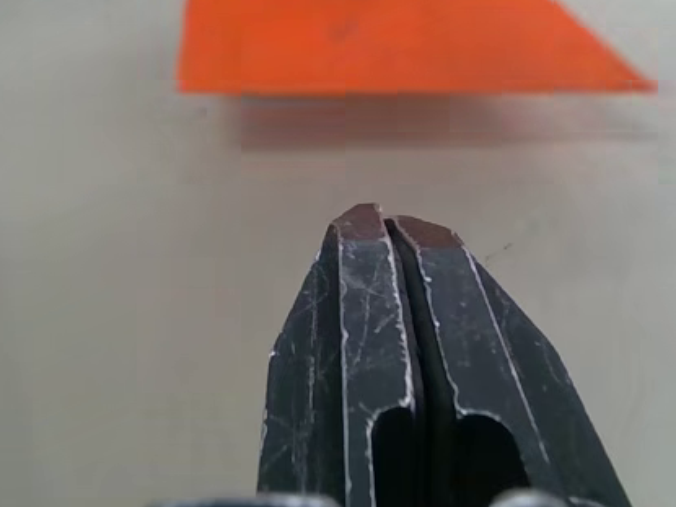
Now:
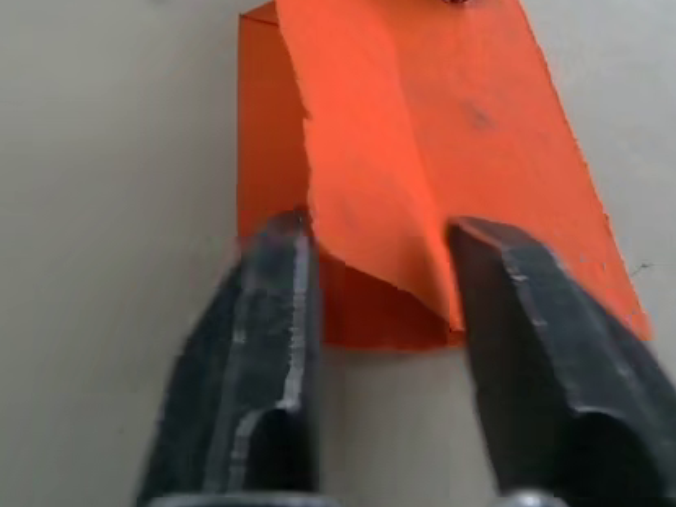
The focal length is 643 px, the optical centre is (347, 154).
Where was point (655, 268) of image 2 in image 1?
[551, 233]
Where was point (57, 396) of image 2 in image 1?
[211, 383]
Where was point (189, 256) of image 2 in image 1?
[262, 289]
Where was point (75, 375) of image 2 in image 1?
[217, 370]
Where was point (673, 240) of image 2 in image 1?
[563, 211]
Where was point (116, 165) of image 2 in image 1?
[204, 241]
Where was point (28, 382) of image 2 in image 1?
[193, 379]
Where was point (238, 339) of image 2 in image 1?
on the gripper
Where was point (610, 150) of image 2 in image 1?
[518, 156]
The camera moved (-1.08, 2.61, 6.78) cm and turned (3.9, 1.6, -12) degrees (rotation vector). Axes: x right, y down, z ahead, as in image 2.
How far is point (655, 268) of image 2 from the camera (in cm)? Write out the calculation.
Same point in image 1: (551, 233)
Lens distortion: small
Without the rotation = (551, 233) rotated by (-3.9, -1.6, 12) degrees = (509, 316)
Disparity in x = 509 - 655 = -146 px
Pixels from centre = 509 - 347 = 162 px
Depth = (focal length * move right - pixels from centre * move ahead) / disparity = (643 * (-1.08) - 162 * 6.78) / (-146) = (-694.44 - 1098.36) / (-146) = -1792.8 / (-146) = 12.3 cm
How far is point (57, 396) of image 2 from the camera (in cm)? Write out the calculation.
Same point in image 1: (211, 383)
Lens distortion: small
Without the rotation = (211, 383) rotated by (-3.9, -1.6, 12) degrees = (138, 398)
Disparity in x = 138 - 57 = 81 px
Pixels from centre = 138 - 347 = -209 px
Depth = (focal length * move right - pixels from centre * move ahead) / disparity = (643 * (-1.08) - (-209) * 6.78) / 81 = (-694.44 - (-1417.02)) / 81 = 722.58 / 81 = 8.9 cm
